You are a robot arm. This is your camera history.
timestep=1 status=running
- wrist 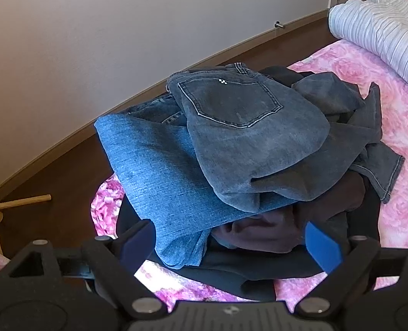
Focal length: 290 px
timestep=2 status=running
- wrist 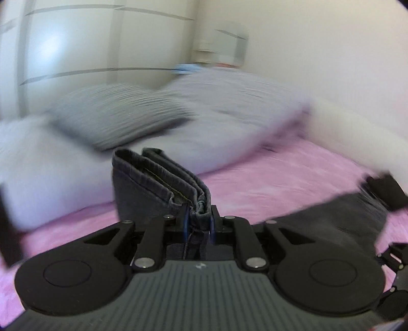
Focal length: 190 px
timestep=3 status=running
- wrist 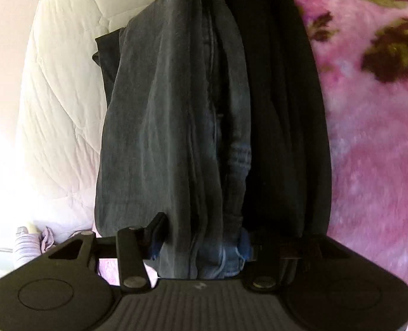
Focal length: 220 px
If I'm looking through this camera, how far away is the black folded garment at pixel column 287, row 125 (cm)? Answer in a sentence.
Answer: It's 11.3 cm away.
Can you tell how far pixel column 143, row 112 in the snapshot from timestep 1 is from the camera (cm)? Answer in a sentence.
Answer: It's roughly 48.4 cm from the lens.
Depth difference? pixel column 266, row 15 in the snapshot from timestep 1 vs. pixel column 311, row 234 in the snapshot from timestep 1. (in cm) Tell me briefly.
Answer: By about 151.0 cm.
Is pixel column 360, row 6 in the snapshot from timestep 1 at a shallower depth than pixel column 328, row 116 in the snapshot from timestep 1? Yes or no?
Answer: no
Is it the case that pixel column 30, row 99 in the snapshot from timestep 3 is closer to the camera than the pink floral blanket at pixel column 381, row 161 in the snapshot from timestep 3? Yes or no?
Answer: no
